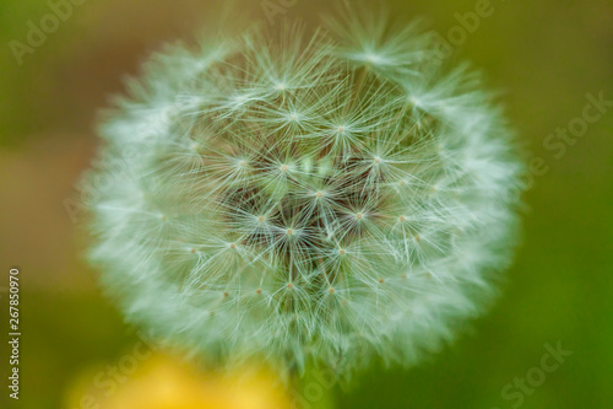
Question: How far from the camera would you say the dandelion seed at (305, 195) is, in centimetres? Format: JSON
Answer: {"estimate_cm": 8.3}

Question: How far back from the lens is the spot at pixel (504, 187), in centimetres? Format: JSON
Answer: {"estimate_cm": 9.8}

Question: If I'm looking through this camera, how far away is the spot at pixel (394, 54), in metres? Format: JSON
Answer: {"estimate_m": 0.093}

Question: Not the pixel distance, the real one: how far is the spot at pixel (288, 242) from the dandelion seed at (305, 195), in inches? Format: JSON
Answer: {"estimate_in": 0.2}

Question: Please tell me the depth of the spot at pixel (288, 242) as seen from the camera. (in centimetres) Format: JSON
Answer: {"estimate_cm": 8.5}

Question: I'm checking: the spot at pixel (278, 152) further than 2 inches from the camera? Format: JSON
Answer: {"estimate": true}

